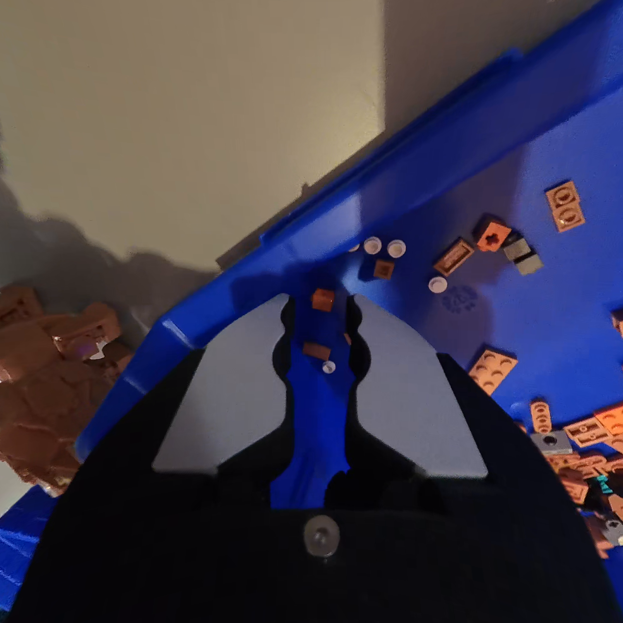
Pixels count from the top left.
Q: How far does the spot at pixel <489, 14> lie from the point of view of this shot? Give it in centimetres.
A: About 9.6cm from the camera.
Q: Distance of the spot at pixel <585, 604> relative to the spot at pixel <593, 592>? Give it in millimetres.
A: Around 3mm.
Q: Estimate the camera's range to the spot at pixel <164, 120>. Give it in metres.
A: 0.141m.
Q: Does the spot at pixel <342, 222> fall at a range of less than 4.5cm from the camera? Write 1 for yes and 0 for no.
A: 0
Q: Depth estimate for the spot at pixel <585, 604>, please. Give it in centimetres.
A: Its depth is about 4.4cm.
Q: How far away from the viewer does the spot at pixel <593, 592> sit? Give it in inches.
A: I'd say 1.8in.
